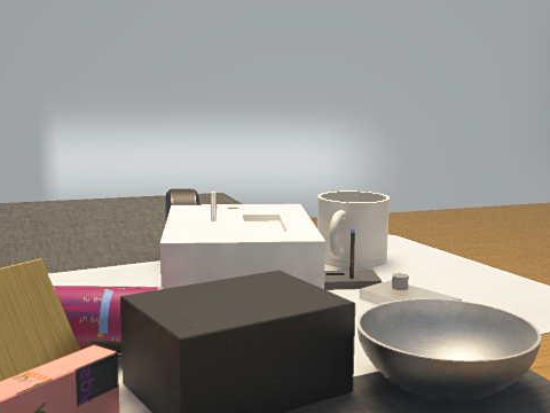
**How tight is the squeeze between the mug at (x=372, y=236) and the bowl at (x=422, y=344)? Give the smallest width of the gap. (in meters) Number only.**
0.22

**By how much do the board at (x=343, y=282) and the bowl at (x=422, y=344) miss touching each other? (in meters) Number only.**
0.17

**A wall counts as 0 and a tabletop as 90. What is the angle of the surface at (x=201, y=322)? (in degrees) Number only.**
90

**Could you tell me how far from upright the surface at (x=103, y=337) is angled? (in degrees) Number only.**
9

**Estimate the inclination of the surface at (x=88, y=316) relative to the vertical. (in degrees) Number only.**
27

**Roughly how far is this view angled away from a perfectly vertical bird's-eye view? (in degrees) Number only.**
80

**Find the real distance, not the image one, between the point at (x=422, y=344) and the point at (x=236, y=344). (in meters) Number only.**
0.18

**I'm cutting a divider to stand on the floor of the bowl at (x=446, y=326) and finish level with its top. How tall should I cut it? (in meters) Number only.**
0.04

